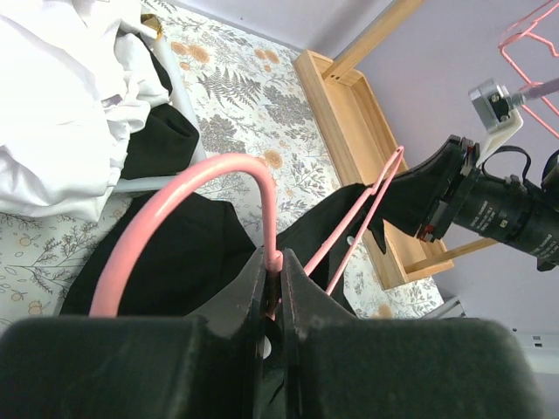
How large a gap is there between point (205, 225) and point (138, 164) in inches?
5.42

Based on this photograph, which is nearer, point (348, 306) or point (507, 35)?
point (348, 306)

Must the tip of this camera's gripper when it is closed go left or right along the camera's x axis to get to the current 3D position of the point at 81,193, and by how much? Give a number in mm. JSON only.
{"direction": "left", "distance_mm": 144}

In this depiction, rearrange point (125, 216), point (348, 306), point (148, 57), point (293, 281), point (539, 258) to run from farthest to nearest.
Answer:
point (348, 306) > point (125, 216) > point (148, 57) > point (539, 258) > point (293, 281)

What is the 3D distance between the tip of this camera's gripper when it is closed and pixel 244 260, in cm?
30.5

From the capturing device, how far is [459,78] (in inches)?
31.12

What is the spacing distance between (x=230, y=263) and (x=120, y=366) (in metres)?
0.403

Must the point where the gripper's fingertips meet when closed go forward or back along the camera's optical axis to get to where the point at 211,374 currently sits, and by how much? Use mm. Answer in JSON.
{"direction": "back", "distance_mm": 108}

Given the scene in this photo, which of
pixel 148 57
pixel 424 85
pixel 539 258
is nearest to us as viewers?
pixel 539 258

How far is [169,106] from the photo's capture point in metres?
0.379

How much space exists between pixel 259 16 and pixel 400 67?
39.1 centimetres

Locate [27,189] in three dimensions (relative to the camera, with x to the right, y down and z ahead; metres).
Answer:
(-0.169, -0.017, 0.223)

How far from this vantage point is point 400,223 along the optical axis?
1.172 ft

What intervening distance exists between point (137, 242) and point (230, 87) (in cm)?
61.5

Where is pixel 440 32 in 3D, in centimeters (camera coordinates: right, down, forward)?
(38.8, -44.3, 81.6)

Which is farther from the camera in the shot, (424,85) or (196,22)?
(424,85)

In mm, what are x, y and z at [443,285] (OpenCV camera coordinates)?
(414, 180, 861)

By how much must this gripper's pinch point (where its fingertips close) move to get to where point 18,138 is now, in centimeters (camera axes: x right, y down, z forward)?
(-15.7, -6.5, 5.6)

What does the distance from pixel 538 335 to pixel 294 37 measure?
0.819 metres

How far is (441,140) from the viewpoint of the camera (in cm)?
82.8

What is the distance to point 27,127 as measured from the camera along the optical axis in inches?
8.28

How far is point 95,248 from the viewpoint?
1.209 feet

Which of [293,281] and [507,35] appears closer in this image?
[293,281]

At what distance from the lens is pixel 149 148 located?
0.328 m

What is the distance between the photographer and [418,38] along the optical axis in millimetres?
854

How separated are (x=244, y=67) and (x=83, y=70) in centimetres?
49.1

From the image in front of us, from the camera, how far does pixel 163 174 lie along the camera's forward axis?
336mm
